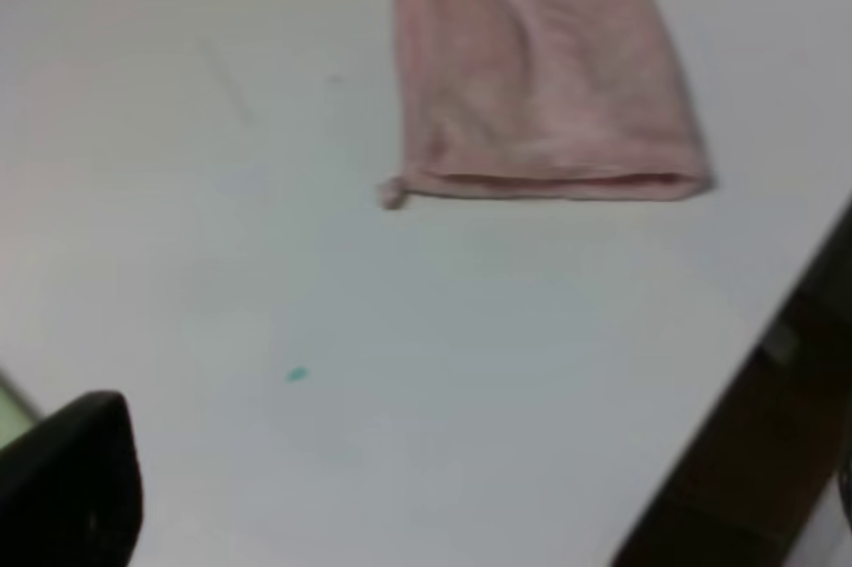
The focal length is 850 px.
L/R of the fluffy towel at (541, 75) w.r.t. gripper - right
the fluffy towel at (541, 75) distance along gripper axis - 16.0 inches
